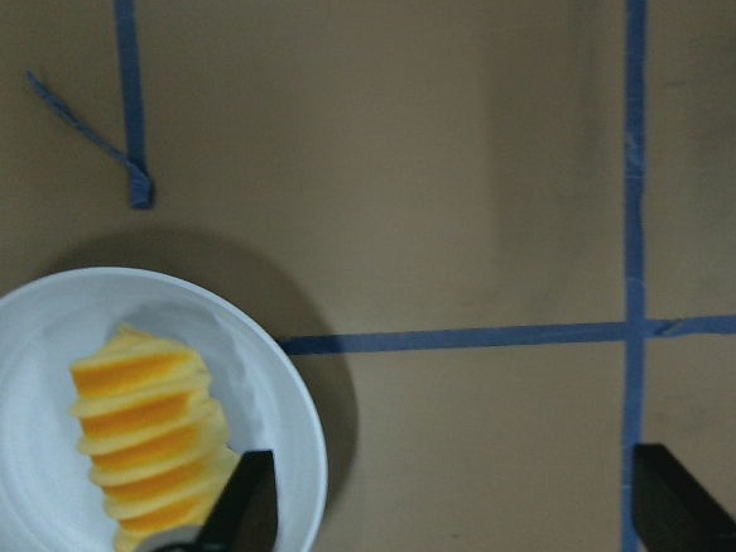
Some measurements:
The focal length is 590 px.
<question>Say whether the arm needs to shift left or right to align with the plate located at (x=57, y=318).</question>
<answer>Left</answer>
<question>how much up/down does the arm need to go, in the gripper's own frame, to face the plate located at (x=57, y=318) straight on
I need it in centimeters.</question>
<answer>Up: 0.7cm</answer>
<question>How much more forward travel do the fingers need to be level with the plate located at (x=57, y=318), in centimeters?</question>
<answer>13.6cm</answer>
